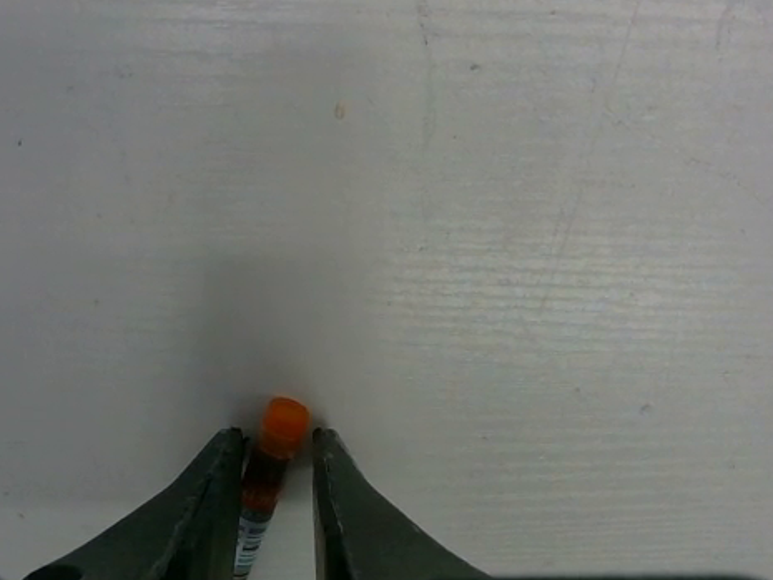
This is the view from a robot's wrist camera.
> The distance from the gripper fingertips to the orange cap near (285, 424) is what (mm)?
7 millimeters
